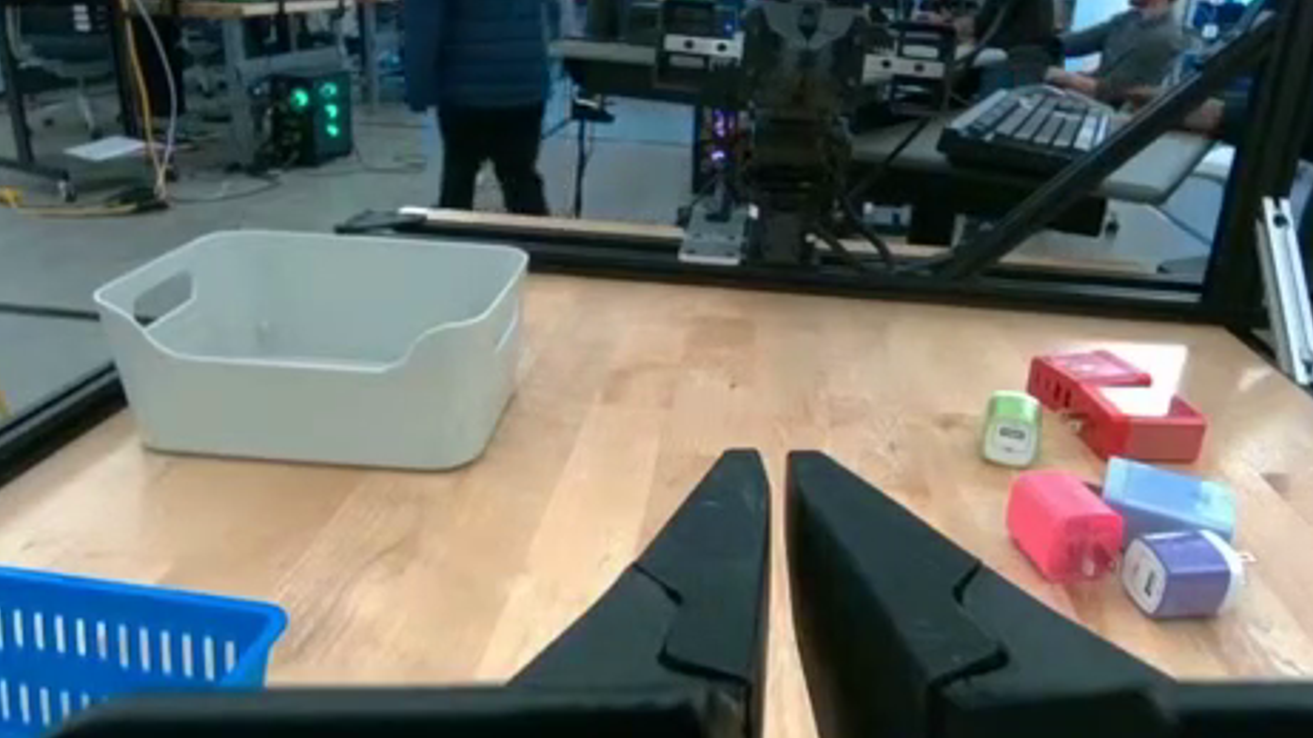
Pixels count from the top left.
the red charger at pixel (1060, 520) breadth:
5.1 cm
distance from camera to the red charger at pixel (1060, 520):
41.7 cm
